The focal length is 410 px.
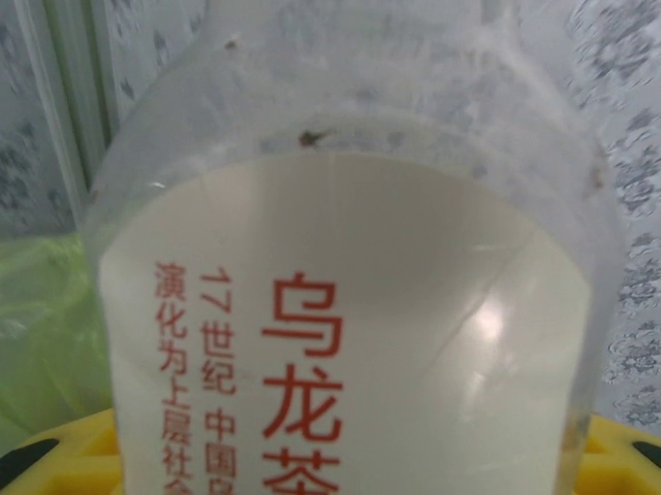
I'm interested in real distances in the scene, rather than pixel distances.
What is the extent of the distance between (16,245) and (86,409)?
0.13 metres

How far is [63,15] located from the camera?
248 millimetres

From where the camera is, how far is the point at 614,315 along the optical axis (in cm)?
30.9

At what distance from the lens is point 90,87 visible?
287mm

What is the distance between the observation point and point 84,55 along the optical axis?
270 mm

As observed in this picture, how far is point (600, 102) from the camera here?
21.9cm

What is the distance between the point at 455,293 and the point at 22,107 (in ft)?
1.08

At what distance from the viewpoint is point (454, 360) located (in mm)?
52

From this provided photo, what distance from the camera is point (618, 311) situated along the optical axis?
308mm

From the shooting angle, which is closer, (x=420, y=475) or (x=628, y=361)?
(x=420, y=475)

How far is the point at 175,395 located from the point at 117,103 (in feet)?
1.06

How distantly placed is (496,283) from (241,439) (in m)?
0.04

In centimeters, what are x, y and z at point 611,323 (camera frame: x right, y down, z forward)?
(21.7, 5.9, 31.4)

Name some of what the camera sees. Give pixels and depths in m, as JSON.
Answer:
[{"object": "lime-green bag", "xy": [41, 330], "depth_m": 0.187}, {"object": "cream-labelled bottle", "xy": [351, 340], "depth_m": 0.052}]

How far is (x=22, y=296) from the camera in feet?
0.56

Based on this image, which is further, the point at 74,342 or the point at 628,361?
the point at 628,361

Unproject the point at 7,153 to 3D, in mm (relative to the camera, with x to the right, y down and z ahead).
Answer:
(-223, -65, 273)

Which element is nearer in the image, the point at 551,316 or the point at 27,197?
the point at 551,316
